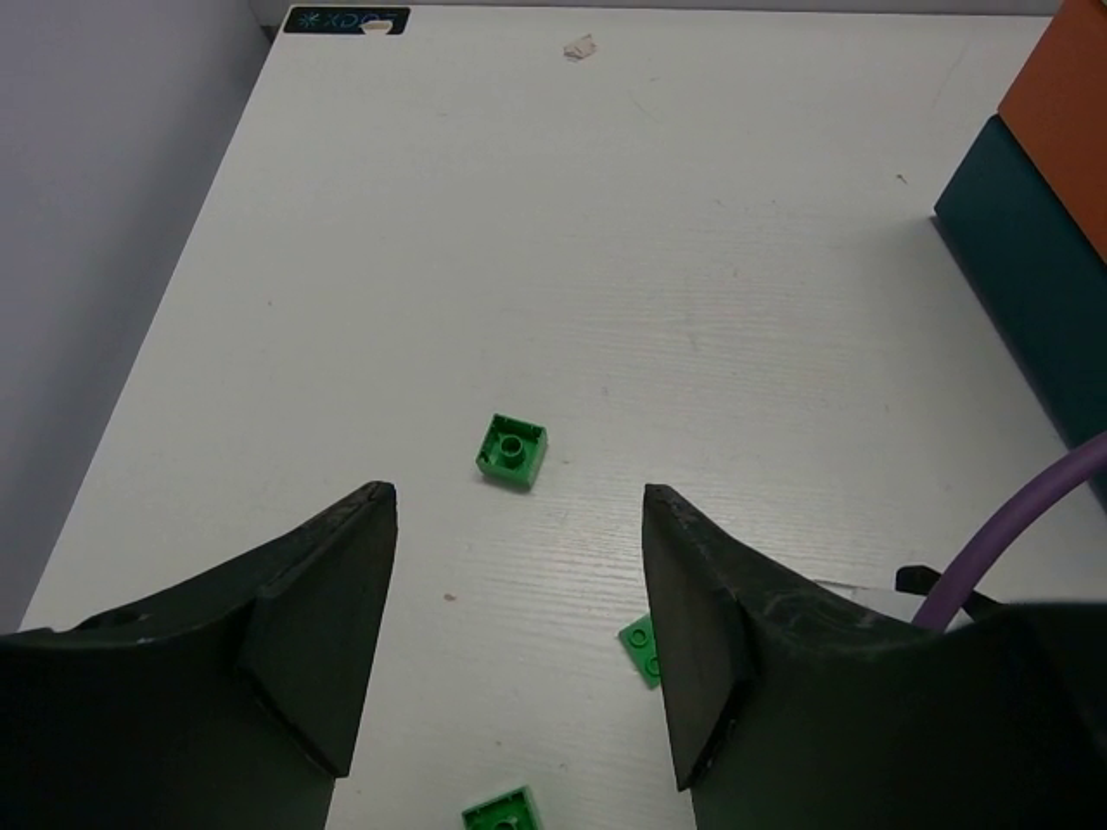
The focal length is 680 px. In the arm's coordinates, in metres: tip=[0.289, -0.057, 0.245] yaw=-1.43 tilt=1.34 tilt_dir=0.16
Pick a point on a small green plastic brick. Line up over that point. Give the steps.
Small green plastic brick: at (512, 450)
Going straight down, the gripper lands at: (554, 649)
Offset right in the picture ≈ -0.025 m
Offset up in the picture ≈ 0.111 m
Picture right, in the arm's axes = (cos(yaw), sin(yaw)) = (cos(-1.43), sin(-1.43)) = (0.140, -0.990)
Picture up, in the arm's axes = (-sin(yaw), cos(yaw)) = (0.990, 0.140)
Move = offset right * picture right + offset up * picture up = -0.025 * (0.140, -0.990) + 0.111 * (0.990, 0.140) = (0.106, 0.040) m
Target = tip + move = (0.289, -0.057) + (0.106, 0.040) = (0.395, -0.017) m
Distance to move = sqrt(0.106^2 + 0.040^2) = 0.113 m
Lined up before moving (within 0.02 m)? 0.113 >= 0.02, so no
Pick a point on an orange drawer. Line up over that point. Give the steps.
Orange drawer: at (1055, 104)
Going straight down, the gripper lands at: (554, 649)
Offset right in the picture ≈ 0.252 m
Offset up in the picture ≈ 0.238 m
Picture right, in the arm's axes = (cos(yaw), sin(yaw)) = (cos(-1.43), sin(-1.43)) = (0.140, -0.990)
Picture up, in the arm's axes = (-sin(yaw), cos(yaw)) = (0.990, 0.140)
Move = offset right * picture right + offset up * picture up = 0.252 * (0.140, -0.990) + 0.238 * (0.990, 0.140) = (0.271, -0.216) m
Target = tip + move = (0.289, -0.057) + (0.271, -0.216) = (0.560, -0.273) m
Distance to move = sqrt(0.271^2 + (-0.216)^2) = 0.347 m
Lined up before moving (within 0.02 m)? 0.347 >= 0.02, so no
